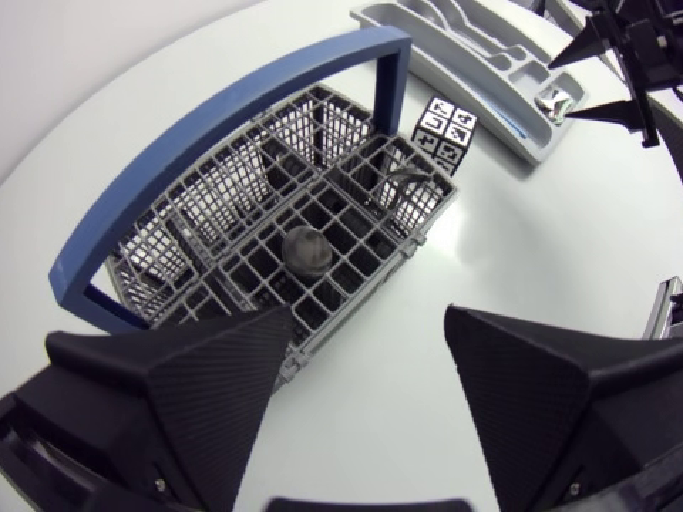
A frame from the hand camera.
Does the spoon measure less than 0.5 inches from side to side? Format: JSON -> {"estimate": false}
